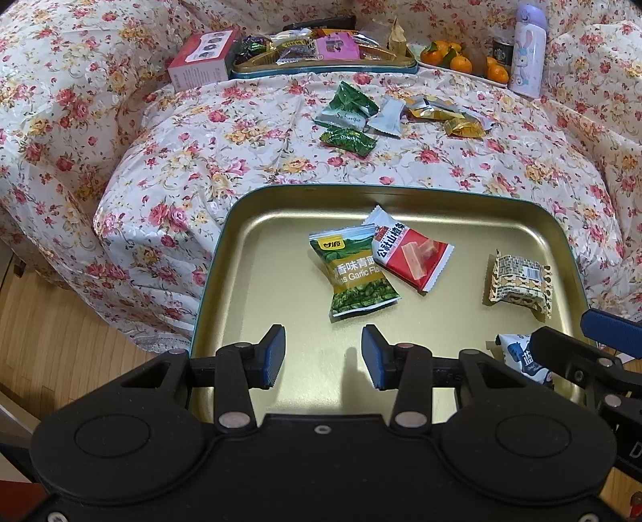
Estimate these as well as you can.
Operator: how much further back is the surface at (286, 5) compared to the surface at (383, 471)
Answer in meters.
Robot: 0.386m
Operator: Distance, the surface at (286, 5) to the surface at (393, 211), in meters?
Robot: 0.517m
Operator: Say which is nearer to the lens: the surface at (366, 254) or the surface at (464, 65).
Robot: the surface at (366, 254)
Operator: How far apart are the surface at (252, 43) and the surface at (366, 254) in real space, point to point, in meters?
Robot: 0.434m
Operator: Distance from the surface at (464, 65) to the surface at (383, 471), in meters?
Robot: 0.569m
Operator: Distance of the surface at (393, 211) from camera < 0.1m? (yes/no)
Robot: no
